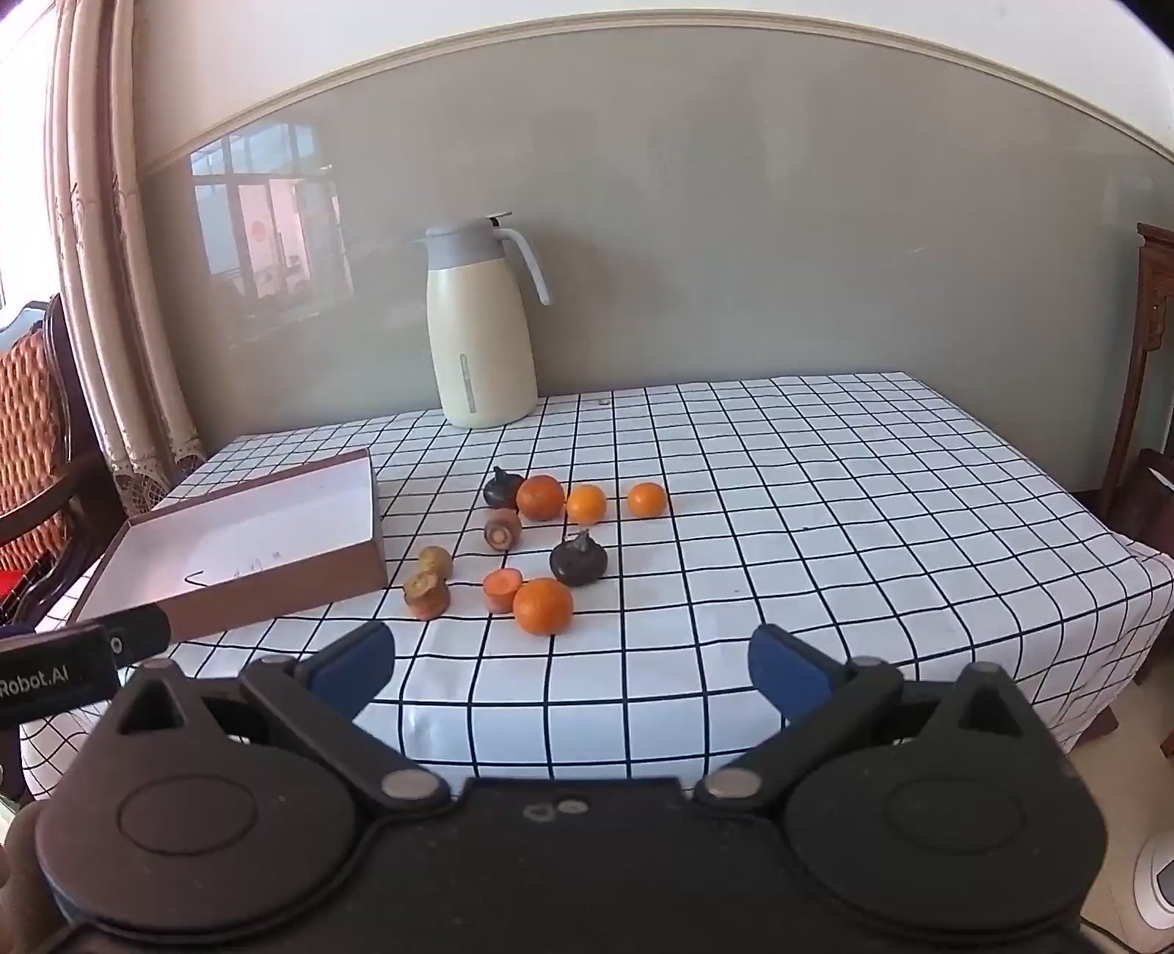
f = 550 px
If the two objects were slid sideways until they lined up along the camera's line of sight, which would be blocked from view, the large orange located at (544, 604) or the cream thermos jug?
the cream thermos jug
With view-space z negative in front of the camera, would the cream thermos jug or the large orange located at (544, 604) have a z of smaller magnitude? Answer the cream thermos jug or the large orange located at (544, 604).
the large orange
